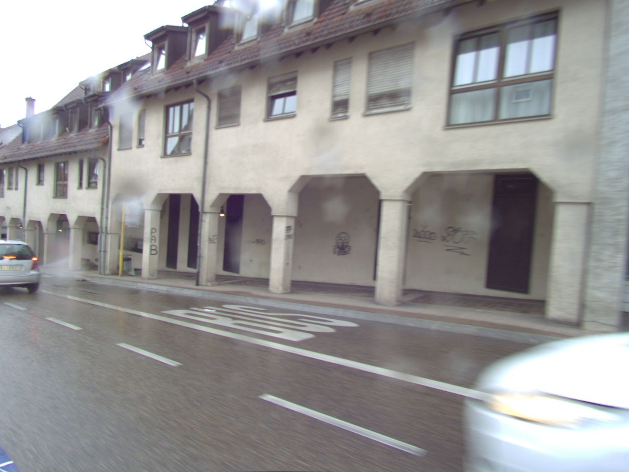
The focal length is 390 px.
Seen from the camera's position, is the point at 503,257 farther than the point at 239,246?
No

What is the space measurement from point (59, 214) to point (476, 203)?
2066 cm

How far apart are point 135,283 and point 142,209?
4.95 metres

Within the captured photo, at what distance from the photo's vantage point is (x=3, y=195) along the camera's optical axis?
2703cm

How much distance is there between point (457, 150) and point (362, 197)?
4902 mm

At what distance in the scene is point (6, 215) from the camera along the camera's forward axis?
85.1 ft

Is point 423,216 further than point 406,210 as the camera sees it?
Yes

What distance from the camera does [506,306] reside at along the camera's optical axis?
9.19 m

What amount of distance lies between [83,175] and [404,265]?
1698cm

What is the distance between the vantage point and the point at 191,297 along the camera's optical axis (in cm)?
1214

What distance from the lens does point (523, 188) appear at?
10.5 m

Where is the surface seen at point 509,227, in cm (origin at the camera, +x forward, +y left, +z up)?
(1062, -504, 21)

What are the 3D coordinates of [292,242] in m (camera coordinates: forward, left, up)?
(11.53, 0.65, -0.19)

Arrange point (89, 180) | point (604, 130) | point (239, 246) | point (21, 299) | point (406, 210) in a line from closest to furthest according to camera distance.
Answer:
point (604, 130) → point (406, 210) → point (21, 299) → point (239, 246) → point (89, 180)

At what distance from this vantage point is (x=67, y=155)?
746 inches

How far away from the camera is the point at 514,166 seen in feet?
25.9

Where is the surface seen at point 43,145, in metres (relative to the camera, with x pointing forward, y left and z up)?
(23.16, 16.90, 5.46)

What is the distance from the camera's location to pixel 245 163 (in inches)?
478

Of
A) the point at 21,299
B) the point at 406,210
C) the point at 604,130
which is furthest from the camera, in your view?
the point at 21,299

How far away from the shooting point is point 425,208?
39.1ft

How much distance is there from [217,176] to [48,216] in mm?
14855

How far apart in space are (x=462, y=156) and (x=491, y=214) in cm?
317

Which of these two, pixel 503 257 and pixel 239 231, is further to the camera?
pixel 239 231
